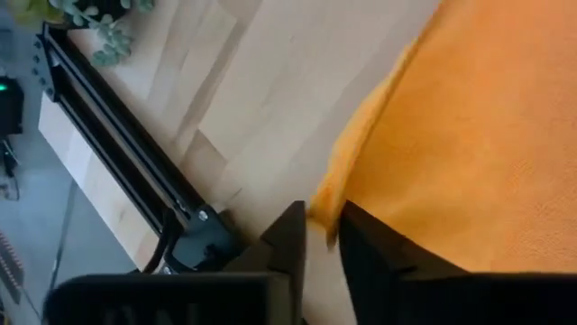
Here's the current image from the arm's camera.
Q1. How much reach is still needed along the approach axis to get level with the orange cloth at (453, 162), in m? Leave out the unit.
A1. 0.068

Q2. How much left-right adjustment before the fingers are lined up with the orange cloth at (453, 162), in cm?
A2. 8.7 to the right

